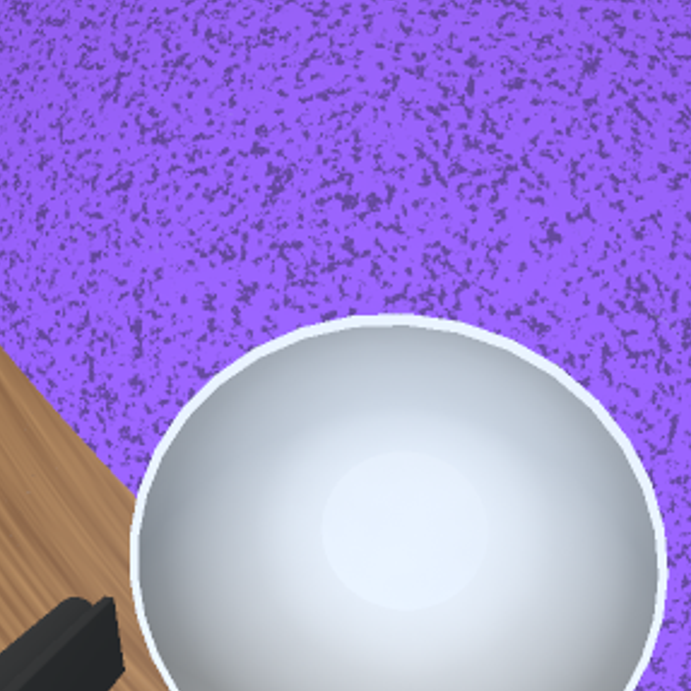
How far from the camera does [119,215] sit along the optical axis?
0.253 metres

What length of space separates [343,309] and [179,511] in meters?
0.096

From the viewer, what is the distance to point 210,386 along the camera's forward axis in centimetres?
17.3

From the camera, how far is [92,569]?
0.260m

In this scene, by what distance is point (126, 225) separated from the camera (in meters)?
0.253

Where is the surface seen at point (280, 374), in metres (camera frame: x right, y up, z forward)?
(-0.020, -0.009, 0.196)

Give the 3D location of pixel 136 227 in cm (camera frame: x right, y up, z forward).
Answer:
(-8.7, 5.1, 25.2)

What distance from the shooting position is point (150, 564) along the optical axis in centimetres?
18.6

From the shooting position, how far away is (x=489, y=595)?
226mm

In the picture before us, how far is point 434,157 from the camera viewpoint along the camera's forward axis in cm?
23.3

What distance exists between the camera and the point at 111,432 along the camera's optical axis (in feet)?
0.838
